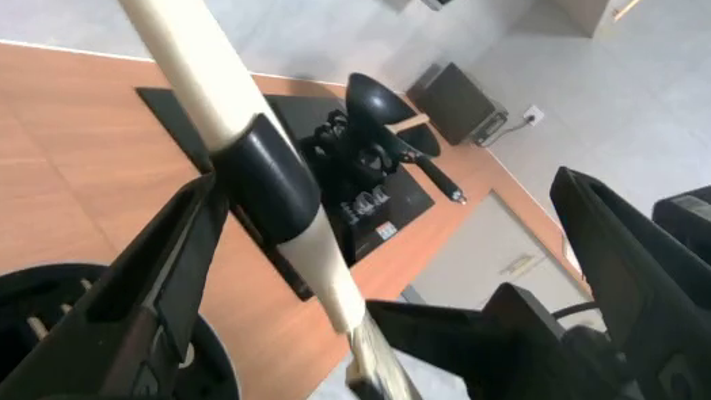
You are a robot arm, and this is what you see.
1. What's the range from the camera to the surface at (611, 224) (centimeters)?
The camera is 9.9 centimeters from the surface at (611, 224).
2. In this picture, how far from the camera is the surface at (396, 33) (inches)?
Close to 46.7 inches.
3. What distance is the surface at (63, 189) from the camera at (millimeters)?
It's 485 millimeters away.
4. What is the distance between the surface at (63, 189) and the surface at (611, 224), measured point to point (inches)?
Around 21.4 inches, point to point.
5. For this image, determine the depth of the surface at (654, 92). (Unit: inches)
I'd say 63.2 inches.
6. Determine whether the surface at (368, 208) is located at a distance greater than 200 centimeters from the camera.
no
